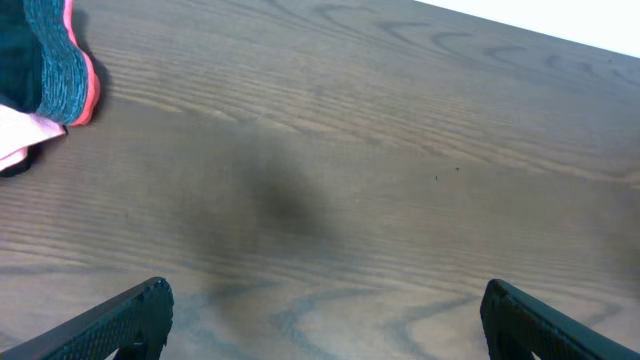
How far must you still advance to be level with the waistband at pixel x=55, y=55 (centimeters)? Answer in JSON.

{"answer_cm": 25.2}

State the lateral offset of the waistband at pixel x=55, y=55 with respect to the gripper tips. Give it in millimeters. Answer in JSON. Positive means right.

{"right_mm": -252}

